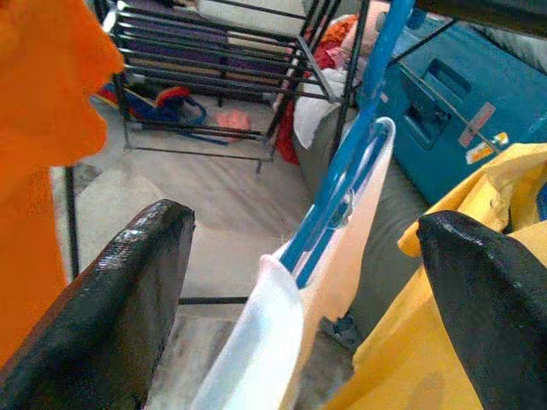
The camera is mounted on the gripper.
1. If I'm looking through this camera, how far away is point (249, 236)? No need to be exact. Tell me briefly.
Looks like 106 centimetres.
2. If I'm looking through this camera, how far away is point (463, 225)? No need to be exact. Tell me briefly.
Looks like 9 centimetres.
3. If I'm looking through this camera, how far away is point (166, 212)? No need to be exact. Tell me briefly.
Looks like 9 centimetres.
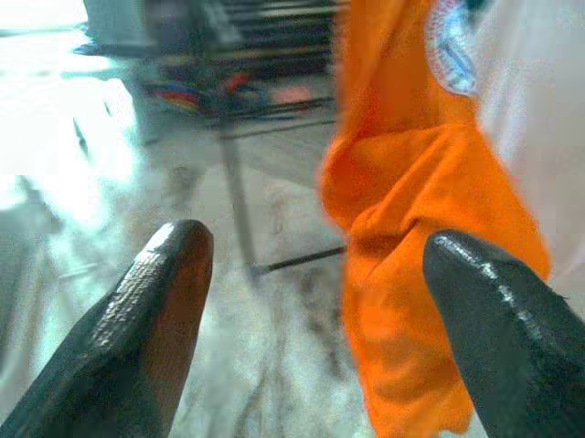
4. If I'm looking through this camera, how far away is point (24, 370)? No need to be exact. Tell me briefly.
Looks like 41 centimetres.
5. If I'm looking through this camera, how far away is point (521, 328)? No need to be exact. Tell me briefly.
Looks like 6 centimetres.
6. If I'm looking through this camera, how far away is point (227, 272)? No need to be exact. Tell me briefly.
Looks like 97 centimetres.
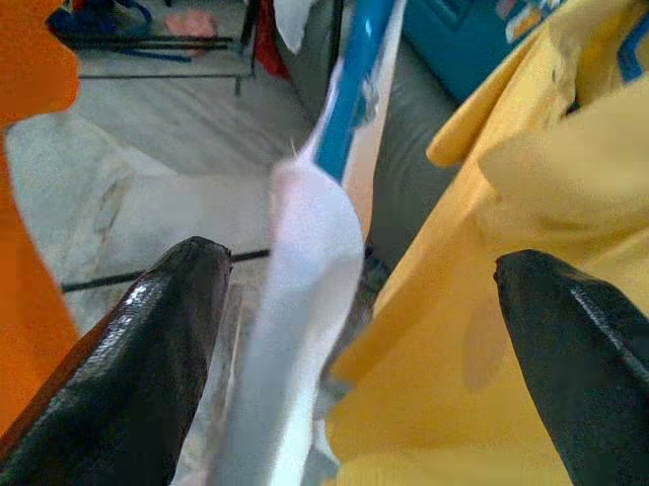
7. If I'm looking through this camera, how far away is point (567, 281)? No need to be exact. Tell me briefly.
Looks like 8 centimetres.
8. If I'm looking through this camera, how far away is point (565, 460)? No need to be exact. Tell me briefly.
Looks like 8 centimetres.
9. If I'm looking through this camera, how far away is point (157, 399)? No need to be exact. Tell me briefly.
Looks like 6 centimetres.
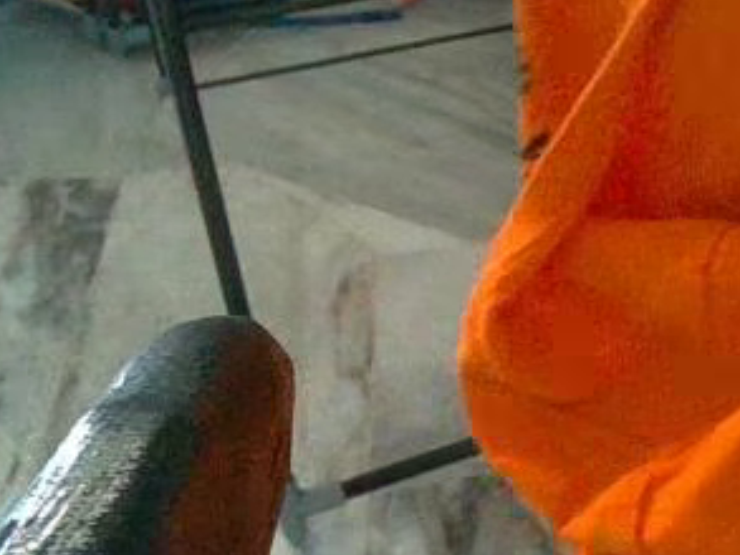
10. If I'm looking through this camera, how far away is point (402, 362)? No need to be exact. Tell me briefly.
Looks like 103 centimetres.
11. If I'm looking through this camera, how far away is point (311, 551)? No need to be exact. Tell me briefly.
Looks like 89 centimetres.
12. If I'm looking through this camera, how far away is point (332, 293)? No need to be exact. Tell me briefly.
Looks like 109 centimetres.
